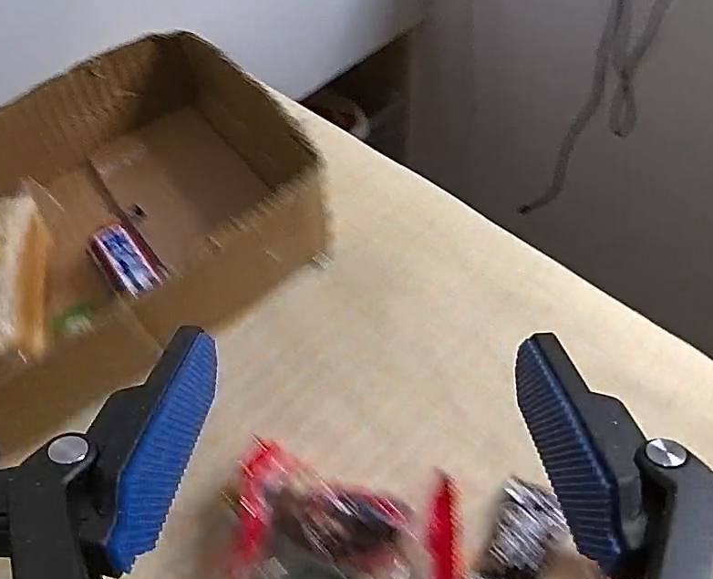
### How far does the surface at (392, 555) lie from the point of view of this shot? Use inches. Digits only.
7.1

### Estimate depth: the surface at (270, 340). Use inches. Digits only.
10.2

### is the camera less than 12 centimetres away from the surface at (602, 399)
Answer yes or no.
Yes.

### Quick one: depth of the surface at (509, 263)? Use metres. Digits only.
0.275

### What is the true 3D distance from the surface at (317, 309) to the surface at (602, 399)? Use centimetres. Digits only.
18.5

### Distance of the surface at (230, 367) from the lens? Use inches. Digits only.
9.9

